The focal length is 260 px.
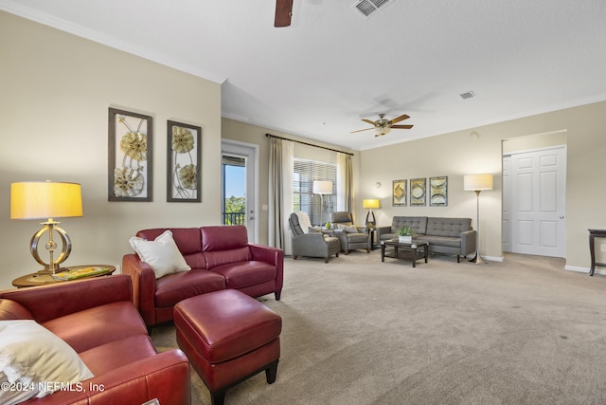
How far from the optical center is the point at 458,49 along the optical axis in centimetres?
294

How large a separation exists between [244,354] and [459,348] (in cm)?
166

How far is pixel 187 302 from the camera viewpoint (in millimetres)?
1848

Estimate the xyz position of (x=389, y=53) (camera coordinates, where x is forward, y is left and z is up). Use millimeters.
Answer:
(3045, -1000, 1716)

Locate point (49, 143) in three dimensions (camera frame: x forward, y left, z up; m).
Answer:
(2.49, 2.39, 0.55)

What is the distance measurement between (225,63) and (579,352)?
4.36 metres

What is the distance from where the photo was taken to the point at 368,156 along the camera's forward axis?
25.0ft

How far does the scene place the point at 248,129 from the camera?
5.33 meters

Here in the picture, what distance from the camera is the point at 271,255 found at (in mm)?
3176

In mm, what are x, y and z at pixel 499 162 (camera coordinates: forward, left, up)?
(5293, -3943, 798)

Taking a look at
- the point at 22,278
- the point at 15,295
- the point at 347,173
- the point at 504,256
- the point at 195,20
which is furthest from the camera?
the point at 347,173

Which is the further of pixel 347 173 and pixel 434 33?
pixel 347 173

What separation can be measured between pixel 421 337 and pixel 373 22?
2.91 meters

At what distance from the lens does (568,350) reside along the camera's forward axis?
6.61ft

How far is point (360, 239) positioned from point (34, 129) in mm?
5376

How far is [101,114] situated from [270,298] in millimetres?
2729

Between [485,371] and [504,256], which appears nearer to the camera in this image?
[485,371]

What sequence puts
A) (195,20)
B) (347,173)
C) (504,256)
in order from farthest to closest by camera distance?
(347,173), (504,256), (195,20)

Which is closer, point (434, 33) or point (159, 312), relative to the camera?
point (159, 312)

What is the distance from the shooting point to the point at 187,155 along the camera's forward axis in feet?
11.0

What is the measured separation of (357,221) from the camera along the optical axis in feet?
25.4

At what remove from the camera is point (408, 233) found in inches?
201

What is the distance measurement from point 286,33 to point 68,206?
2.49 meters
